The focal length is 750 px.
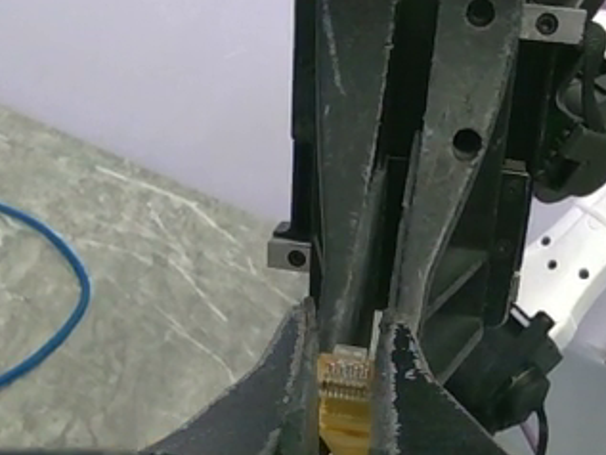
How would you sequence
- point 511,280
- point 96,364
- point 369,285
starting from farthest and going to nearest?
point 96,364, point 511,280, point 369,285

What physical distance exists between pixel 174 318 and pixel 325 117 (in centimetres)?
43.8

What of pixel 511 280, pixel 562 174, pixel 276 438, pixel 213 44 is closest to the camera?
pixel 276 438

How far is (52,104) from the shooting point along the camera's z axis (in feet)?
2.614

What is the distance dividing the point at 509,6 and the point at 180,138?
25.09 inches

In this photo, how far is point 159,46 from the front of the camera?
0.754 meters

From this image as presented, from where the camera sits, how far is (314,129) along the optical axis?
0.209m

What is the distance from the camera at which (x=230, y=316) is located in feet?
2.066

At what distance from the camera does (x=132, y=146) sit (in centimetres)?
80.2

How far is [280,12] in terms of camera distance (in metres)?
0.721

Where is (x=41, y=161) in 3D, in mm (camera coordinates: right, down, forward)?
(-238, -60, 717)

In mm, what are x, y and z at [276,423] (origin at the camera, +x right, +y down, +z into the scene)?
(-3, 23, 89)

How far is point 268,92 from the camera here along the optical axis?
2.480 feet

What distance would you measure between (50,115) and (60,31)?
89mm

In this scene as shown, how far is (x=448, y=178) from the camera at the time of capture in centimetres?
17.7

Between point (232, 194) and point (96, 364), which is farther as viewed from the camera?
point (232, 194)

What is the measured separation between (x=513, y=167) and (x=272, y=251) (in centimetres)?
8.0

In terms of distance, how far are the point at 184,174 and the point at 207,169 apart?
0.026 m

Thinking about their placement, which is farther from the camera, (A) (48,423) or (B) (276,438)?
(A) (48,423)

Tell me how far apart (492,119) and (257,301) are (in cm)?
50.0

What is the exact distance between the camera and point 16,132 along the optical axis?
74.2 cm

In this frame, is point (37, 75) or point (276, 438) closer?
point (276, 438)

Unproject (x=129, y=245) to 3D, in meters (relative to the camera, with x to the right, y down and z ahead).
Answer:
(-0.147, 0.016, 0.659)
